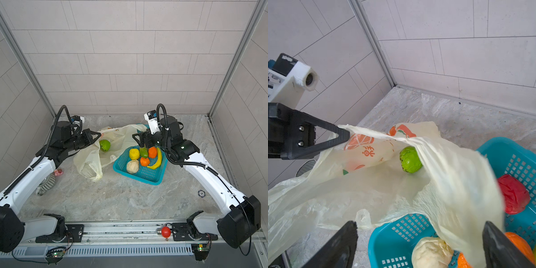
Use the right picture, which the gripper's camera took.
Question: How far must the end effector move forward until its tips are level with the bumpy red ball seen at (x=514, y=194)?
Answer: Roughly 15.4 centimetres.

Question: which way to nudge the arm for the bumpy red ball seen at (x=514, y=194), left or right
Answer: Right.

